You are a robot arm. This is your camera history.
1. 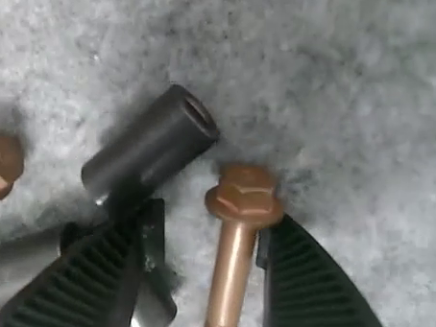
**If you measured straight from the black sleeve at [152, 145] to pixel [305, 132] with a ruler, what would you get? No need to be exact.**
42 millimeters

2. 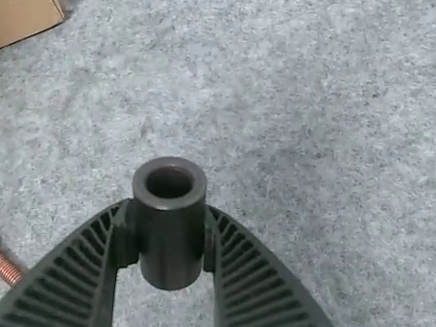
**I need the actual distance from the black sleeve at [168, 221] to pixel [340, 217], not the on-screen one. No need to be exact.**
160 millimeters

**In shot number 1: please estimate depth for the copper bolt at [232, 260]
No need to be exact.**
117 millimeters

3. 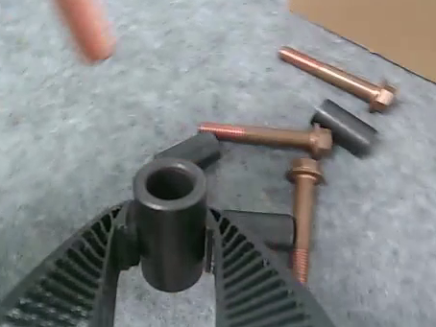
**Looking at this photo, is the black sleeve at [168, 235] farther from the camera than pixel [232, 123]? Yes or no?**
No

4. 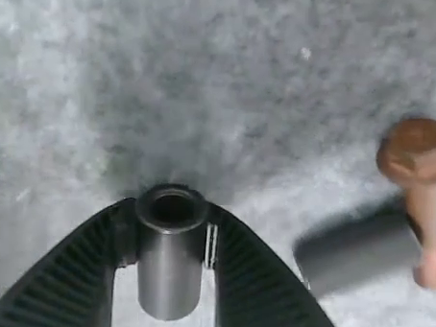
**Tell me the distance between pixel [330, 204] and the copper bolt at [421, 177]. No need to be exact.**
30 millimeters

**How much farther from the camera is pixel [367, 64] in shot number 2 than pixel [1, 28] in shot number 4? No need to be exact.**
197 millimeters

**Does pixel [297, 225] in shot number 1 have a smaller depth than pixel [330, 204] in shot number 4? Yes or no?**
Yes

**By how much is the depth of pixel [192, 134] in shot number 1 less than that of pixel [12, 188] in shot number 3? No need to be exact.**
129 millimeters

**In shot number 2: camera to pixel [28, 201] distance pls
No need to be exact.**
261 millimeters

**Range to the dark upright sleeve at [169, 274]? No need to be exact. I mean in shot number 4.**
116 millimeters

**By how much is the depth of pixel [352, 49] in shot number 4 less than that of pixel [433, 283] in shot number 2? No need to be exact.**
128 millimeters

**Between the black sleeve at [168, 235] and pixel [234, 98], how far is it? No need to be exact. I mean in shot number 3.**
168 millimeters

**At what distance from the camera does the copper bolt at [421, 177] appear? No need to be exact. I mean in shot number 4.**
115 millimeters

